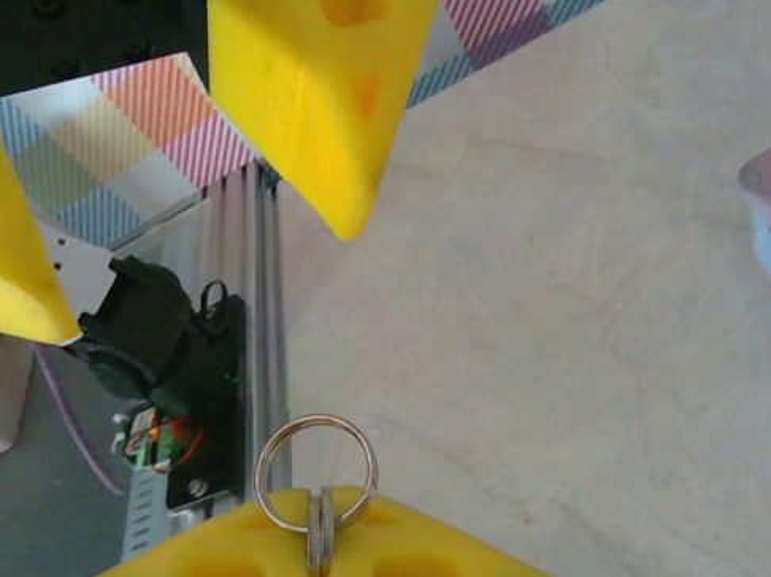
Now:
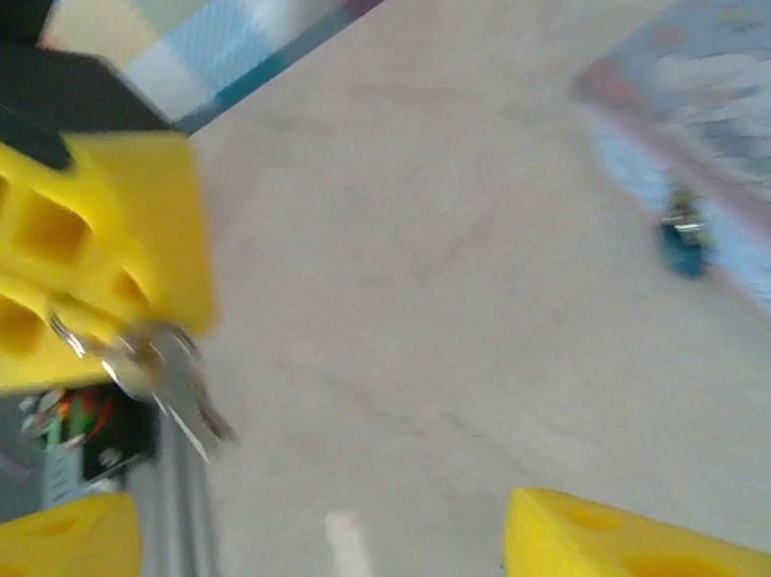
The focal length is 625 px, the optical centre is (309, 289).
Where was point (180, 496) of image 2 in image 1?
hidden
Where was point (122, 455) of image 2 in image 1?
[209, 488]
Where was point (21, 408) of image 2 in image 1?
[114, 420]
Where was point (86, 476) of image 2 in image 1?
[168, 504]
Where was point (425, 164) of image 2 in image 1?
[550, 228]
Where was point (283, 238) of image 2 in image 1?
[390, 287]
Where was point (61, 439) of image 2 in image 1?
[148, 462]
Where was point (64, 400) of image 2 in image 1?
[156, 423]
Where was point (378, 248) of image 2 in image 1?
[493, 310]
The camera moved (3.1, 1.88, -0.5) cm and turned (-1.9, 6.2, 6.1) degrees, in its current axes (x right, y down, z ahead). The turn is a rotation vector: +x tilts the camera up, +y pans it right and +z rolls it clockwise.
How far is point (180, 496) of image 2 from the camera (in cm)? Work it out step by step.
Same point in image 1: hidden, so can't triangulate
Estimated depth ≈ 42.8 cm
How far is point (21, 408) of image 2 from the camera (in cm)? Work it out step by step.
Same point in image 1: (114, 420)
Lens distortion: small
Without the rotation = (114, 420) rotated by (1.9, -6.2, -6.1) degrees = (53, 428)
Disparity in x = 53 - 21 = 32 px
Pixels from centre = 53 - 309 = -256 px
Depth = (focal length · move right - pixels from centre · move ahead) / disparity = (625 · 3.1 - (-256) · (-0.5)) / 32 = (1937.5 - 128) / 32 = 1809.5 / 32 = 56.5 cm
